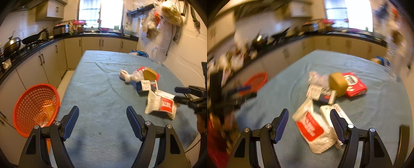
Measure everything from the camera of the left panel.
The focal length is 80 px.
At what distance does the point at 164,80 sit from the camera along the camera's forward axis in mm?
350

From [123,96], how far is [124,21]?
200.0 cm

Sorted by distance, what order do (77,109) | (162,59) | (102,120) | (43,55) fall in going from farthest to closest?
1. (43,55)
2. (162,59)
3. (102,120)
4. (77,109)

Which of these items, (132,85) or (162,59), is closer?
(132,85)

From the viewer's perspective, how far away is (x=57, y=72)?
1.181 meters

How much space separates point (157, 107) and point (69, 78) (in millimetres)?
1539

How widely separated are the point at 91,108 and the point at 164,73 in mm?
524

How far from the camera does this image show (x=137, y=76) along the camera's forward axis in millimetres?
255

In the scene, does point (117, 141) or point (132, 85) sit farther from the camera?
point (132, 85)

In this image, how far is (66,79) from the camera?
1.440 metres

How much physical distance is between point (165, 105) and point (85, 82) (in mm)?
267

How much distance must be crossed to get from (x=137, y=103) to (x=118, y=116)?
0.258ft

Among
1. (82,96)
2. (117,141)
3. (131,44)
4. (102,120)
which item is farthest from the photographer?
(131,44)

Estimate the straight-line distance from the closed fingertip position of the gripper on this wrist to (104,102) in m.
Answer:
0.087

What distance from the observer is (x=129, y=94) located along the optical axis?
24.9cm

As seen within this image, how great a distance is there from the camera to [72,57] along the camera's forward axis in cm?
147.9

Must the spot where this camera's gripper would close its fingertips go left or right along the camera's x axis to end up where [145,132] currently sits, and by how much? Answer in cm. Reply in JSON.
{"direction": "right", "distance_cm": 4.4}

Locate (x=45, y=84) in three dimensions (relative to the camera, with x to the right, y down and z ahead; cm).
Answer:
(-21.5, -0.7, 24.0)

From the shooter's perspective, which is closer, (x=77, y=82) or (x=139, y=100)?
(x=139, y=100)

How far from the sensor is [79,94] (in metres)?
0.228

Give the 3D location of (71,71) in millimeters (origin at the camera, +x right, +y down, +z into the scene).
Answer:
(-697, -314, 1645)

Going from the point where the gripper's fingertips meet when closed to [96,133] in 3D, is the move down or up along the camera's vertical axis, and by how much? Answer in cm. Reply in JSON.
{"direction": "down", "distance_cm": 6.7}

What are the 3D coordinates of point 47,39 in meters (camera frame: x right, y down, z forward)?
(-1.047, -0.867, 1.027)

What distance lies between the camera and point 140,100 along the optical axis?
0.232 m

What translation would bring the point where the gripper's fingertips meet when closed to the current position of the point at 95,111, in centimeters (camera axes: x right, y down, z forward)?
(-1.8, 3.0, 6.0)

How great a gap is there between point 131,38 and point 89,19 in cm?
116.7

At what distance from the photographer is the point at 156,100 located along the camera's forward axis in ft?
0.607
